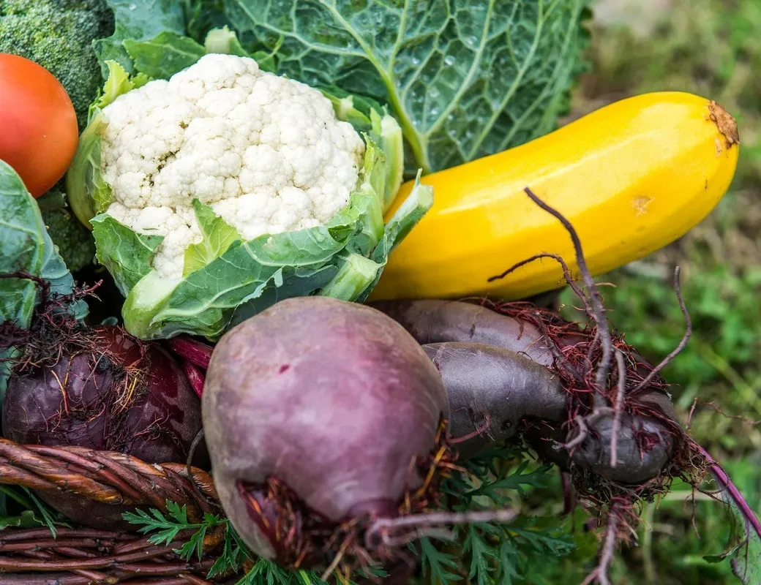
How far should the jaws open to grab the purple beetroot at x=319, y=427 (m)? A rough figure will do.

~0.10 m

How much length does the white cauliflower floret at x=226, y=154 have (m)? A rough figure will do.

~0.12 m

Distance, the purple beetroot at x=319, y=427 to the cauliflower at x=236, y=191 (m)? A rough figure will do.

~0.14 m

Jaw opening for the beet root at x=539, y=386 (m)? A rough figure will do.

~0.07 m

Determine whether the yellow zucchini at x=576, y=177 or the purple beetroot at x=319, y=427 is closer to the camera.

The purple beetroot

